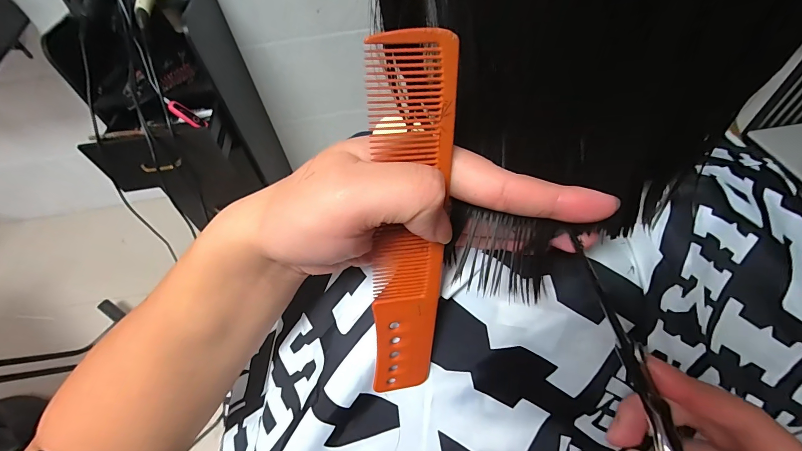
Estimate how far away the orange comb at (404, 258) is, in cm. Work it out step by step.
Opposite edges: (411, 27), (411, 386)
Physical size ~ 16.4 cm
Apparent size = 386 - 27 = 359 px
Focal length ~ 350 px
Depth = focal length * physical size / apparent size = 350 * 16.4 / 359 = 16.0 cm
